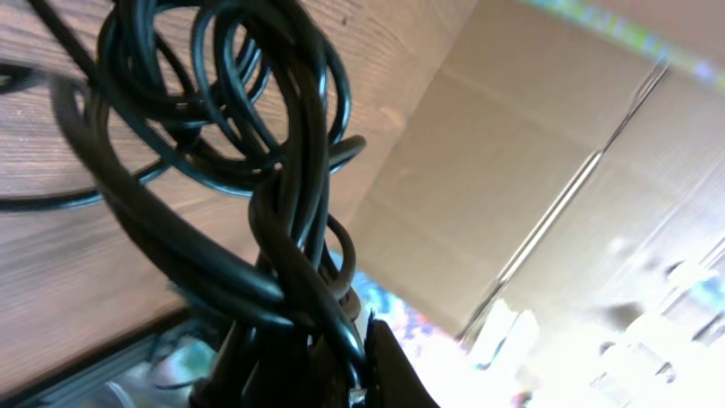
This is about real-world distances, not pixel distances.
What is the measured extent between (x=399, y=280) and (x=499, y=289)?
0.881 ft

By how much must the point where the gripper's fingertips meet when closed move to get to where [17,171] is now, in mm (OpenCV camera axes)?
(-235, -56, 153)

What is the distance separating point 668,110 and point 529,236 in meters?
0.386

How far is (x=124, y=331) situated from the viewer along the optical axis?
45.7 cm

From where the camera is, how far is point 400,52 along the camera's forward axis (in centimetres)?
66.7

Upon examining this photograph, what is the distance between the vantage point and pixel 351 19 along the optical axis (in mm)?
474

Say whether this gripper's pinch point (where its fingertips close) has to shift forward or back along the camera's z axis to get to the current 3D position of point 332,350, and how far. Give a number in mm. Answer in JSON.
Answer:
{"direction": "back", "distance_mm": 23}

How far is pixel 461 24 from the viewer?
33.95 inches

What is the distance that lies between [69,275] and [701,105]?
107.7cm

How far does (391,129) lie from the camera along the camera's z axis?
893mm

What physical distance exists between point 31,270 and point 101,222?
0.061 meters

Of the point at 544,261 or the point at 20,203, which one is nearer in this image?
the point at 20,203

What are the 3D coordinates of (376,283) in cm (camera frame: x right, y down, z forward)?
(3.8, 23.2, 108.1)

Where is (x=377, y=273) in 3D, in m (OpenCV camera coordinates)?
(0.041, 0.200, 1.073)

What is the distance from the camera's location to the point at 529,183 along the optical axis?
0.885 meters

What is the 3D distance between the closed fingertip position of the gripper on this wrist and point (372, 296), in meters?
1.025

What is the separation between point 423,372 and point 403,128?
701 millimetres

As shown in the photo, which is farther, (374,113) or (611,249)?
(611,249)

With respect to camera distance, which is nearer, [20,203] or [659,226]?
[20,203]

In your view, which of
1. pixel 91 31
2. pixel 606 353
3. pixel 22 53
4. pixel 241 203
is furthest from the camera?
pixel 606 353

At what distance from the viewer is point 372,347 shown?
0.244ft

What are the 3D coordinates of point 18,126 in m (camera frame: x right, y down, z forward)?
(-0.221, -0.050, 0.233)

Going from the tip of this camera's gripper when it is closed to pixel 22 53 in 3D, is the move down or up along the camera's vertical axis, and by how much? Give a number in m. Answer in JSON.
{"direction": "up", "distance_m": 0.122}

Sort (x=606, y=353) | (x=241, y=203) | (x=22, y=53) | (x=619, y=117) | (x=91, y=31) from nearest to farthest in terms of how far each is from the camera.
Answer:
1. (x=22, y=53)
2. (x=91, y=31)
3. (x=241, y=203)
4. (x=619, y=117)
5. (x=606, y=353)

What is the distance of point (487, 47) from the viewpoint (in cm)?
87.0

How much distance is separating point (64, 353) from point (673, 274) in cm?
109.0

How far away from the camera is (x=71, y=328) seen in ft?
1.239
